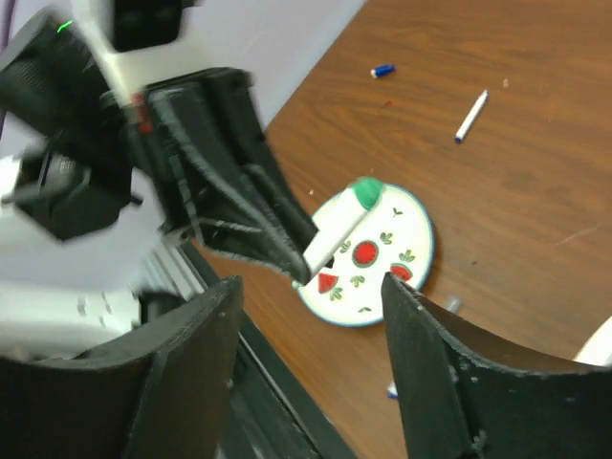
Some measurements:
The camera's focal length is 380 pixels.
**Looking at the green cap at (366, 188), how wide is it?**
11 mm.

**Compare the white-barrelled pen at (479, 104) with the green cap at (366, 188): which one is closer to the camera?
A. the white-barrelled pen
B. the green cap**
B. the green cap

